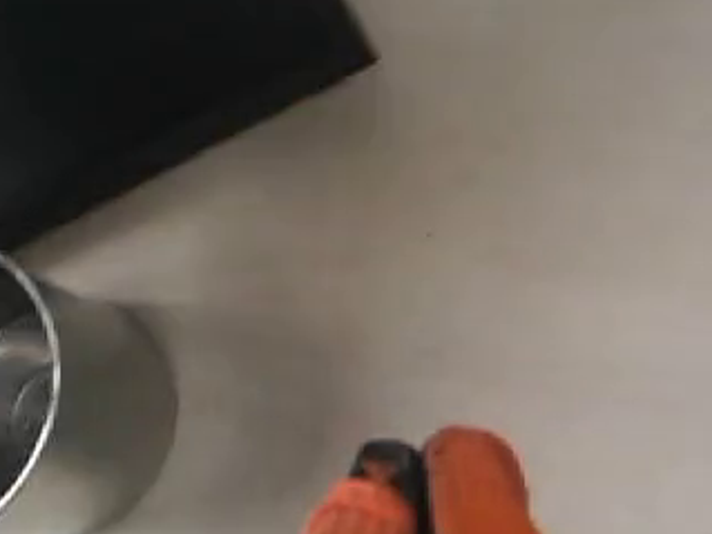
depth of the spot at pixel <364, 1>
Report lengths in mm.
384 mm
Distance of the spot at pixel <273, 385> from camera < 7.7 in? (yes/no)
no
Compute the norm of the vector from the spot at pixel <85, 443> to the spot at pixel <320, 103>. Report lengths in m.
0.141 m
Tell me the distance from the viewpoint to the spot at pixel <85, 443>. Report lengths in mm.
297 mm
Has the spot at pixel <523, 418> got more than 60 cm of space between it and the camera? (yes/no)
no
